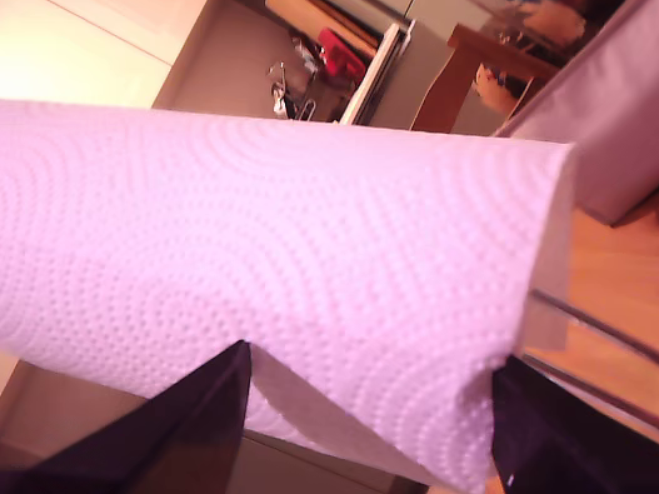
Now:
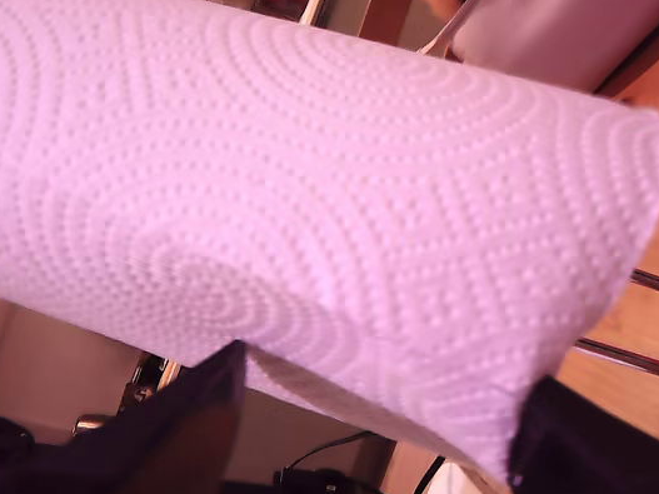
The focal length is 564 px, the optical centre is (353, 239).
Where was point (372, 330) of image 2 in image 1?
moved
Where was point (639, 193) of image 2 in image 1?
moved
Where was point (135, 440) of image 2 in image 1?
on the gripper
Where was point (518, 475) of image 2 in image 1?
on the gripper
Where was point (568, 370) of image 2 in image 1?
hidden
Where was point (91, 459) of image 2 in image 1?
on the gripper
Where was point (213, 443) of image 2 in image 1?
on the gripper
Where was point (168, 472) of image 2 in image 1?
on the gripper
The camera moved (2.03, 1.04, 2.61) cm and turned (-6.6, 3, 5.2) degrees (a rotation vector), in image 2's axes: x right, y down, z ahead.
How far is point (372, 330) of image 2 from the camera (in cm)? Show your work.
In image 1: it moved, so can't triangulate
Estimated depth ≈ 10.8 cm
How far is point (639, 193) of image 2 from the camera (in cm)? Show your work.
In image 1: it moved, so can't triangulate
Estimated depth ≈ 10.2 cm
